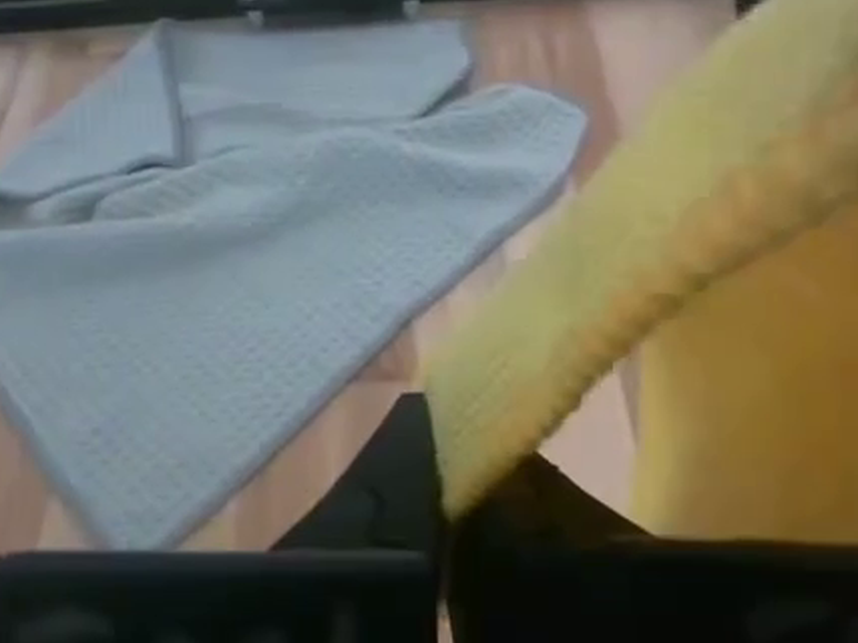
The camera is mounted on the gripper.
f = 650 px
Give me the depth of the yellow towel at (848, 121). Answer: 6.3cm
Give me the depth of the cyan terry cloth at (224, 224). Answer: 36.3cm
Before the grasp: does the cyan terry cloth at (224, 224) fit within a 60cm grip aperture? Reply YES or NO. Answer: YES
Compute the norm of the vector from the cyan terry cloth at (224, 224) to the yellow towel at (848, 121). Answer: 32.6cm
